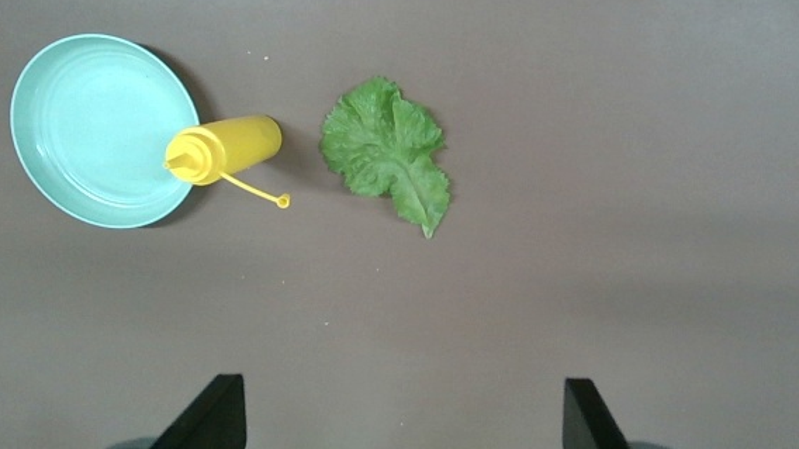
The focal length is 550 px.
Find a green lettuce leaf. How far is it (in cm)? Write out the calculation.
Location: (380, 141)
Opposite edges: (331, 112), (448, 182)
Apparent span = sqrt((448 - 331)^2 + (182 - 112)^2) = 136 px
True span ≈ 13.9 cm
Distance = focal length * true span / apparent span = 550 * 13.9 / 136 = 56.2 cm
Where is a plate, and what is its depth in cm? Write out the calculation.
Location: (99, 106)
Opposite edges: (92, 223), (112, 36)
Apparent span = sqrt((112 - 92)^2 + (223 - 36)^2) = 188 px
True span ≈ 19.7 cm
Distance = focal length * true span / apparent span = 550 * 19.7 / 188 = 57.6 cm
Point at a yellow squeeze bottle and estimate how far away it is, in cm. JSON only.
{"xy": [206, 154], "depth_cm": 42.4}
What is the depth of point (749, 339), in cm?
59.0
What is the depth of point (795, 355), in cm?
59.1
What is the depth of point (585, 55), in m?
0.53
